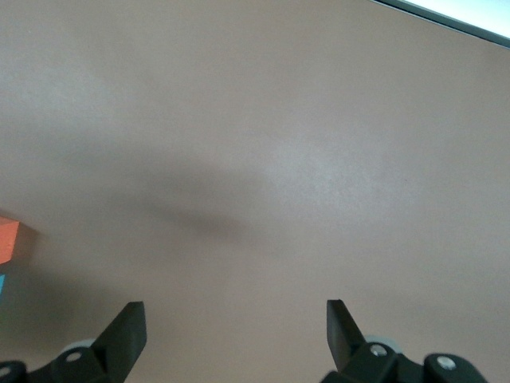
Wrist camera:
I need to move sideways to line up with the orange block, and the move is 0.328 meters to the left.
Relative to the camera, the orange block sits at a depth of 0.422 meters.
